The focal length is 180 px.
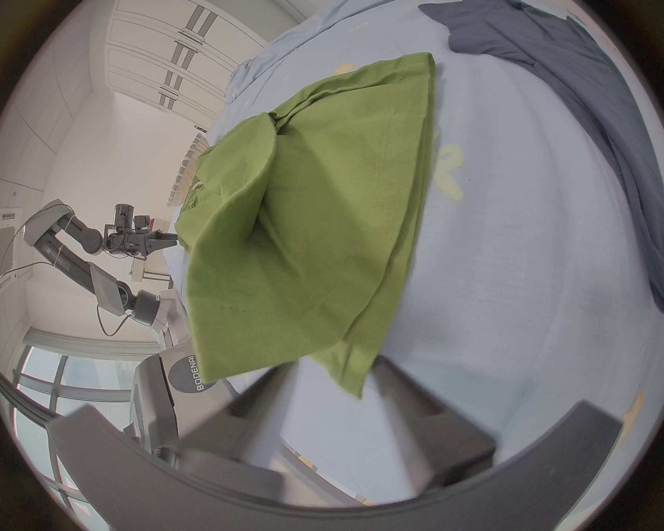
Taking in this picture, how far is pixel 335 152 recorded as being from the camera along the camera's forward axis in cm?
12.5

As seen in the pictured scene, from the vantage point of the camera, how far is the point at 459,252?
7.6 centimetres

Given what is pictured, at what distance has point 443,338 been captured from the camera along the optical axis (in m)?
0.073

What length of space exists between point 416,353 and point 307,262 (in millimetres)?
107

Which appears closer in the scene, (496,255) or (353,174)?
(496,255)

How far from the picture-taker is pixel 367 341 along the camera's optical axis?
0.112m

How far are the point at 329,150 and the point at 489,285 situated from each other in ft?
0.463

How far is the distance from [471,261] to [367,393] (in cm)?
9.0

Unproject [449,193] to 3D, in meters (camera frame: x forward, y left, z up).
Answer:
(0.082, -0.063, 0.039)

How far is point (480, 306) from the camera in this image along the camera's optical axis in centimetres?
6.6

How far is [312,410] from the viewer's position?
0.107m

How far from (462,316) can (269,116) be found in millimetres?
275

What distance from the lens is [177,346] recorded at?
22.4 centimetres

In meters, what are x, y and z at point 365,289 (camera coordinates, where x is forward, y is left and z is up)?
(0.123, -0.023, -0.016)

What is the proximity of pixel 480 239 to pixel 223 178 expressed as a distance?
0.812 ft

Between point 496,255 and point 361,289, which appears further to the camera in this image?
point 361,289

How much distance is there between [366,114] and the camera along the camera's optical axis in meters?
0.109

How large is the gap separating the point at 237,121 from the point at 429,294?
2.027 feet

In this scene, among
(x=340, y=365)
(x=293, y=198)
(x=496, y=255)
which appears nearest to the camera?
(x=496, y=255)

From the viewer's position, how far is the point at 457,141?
81 millimetres

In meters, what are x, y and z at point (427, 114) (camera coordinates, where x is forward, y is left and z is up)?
(0.088, -0.064, 0.100)

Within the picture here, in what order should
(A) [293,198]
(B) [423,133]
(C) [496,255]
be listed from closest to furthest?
(C) [496,255] → (B) [423,133] → (A) [293,198]
